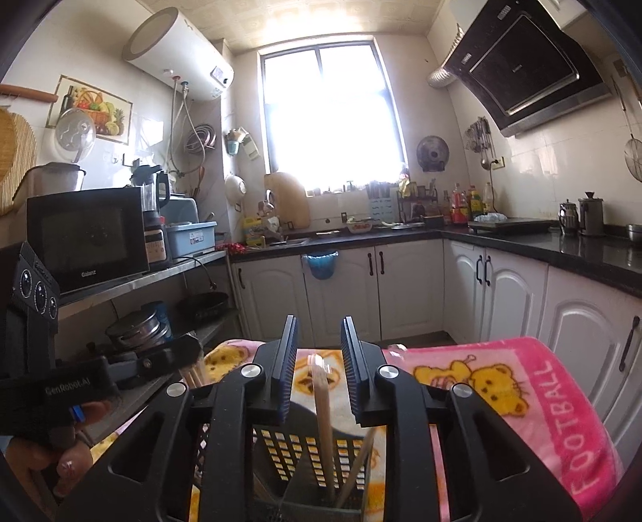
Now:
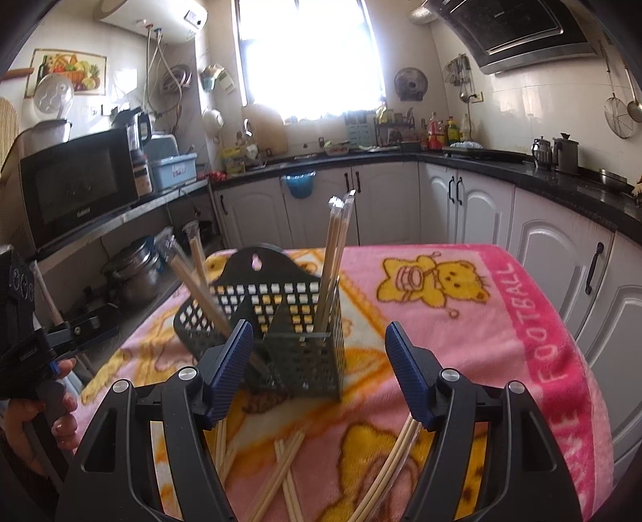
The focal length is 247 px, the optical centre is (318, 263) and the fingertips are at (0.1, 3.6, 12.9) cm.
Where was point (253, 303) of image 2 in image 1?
[266, 447]
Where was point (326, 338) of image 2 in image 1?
[355, 513]
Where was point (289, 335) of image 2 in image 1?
[315, 507]
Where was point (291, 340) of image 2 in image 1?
[317, 512]
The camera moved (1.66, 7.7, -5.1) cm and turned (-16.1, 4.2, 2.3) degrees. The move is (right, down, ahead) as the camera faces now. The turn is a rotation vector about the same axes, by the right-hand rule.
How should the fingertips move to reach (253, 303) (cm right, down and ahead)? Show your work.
In image 1: (266, 447)
Lens distortion: too large to triangulate
Estimated depth ≈ 28.5 cm
Right of the camera ≈ -7.8 cm
Down from the camera ≈ 4.7 cm
From the fingertips = (right, down, depth) − fingertips = (-7.8, 4.7, 28.5) − (0.1, 3.6, 12.9) = (-7.9, 1.1, 15.6) cm
Between the fingers? no
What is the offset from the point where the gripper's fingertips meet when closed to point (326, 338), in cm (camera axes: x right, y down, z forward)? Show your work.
In image 1: (355, 513)
Lens distortion: too large to triangulate
Estimated depth ≈ 20.0 cm
Right of the camera = (x − centre x) × depth / focal length = (326 − 318) × 20.0 / 247 = 0.6 cm
Down from the camera = (y − centre y) × depth / focal length = (338 − 263) × 20.0 / 247 = 6.1 cm
From the fingertips = (right, down, depth) − fingertips = (0.6, 6.1, 20.0) − (0.1, 3.6, 12.9) = (0.5, 2.5, 7.1) cm
Between the fingers? no
